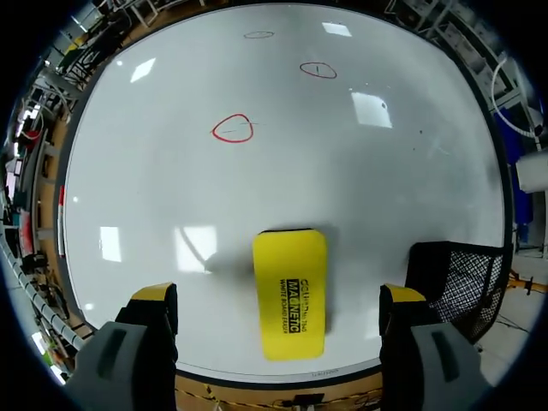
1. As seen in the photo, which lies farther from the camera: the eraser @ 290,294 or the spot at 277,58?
the spot at 277,58
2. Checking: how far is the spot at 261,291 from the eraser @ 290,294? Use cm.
~2.0 centimetres
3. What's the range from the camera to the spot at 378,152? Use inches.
~5.8 inches
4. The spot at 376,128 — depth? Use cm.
~14.8 centimetres
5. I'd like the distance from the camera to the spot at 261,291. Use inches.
~4.5 inches
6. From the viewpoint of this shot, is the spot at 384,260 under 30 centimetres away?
yes
